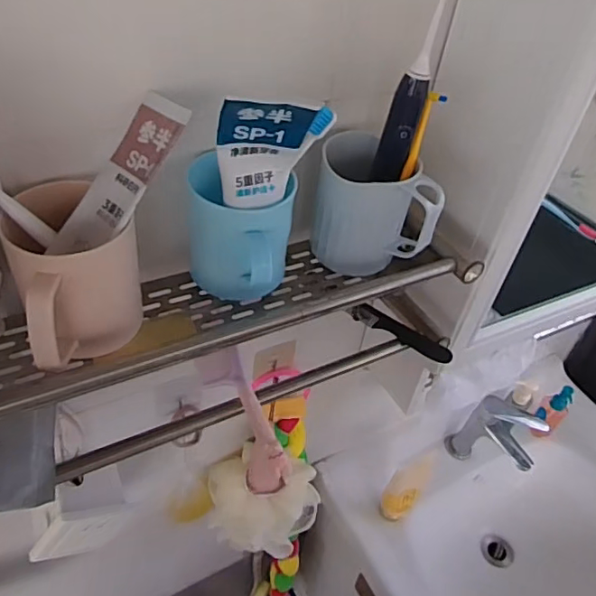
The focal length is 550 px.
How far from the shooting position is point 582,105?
0.431 meters

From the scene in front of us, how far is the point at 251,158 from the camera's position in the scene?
0.381 m

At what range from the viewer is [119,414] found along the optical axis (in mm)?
595

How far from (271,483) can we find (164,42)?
0.546 m

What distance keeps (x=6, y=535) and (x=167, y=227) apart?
1.343 ft

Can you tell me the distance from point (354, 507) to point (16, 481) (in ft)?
2.016

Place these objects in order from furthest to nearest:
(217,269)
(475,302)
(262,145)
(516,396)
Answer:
(516,396) > (475,302) > (217,269) > (262,145)

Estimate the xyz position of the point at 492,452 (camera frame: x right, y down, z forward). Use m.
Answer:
(0.374, 0.298, 1.054)

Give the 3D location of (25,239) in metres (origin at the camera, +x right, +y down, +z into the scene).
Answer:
(-0.187, -0.040, 0.376)

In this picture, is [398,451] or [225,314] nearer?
[225,314]

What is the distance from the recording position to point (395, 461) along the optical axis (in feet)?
3.136

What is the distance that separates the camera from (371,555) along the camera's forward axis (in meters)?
0.857

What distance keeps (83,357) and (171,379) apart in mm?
234

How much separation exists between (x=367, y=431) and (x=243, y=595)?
581 mm

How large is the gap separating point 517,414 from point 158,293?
2.260 ft

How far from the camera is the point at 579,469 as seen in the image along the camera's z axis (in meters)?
1.031

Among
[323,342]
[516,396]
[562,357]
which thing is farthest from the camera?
[562,357]

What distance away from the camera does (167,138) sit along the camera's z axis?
37.1 cm

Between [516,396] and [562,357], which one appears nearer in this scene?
[516,396]

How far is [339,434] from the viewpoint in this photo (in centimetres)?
91.7

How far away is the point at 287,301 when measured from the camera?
47.5cm

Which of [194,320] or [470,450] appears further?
[470,450]

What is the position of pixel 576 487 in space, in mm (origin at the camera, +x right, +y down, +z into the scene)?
(518, 352, 1018)
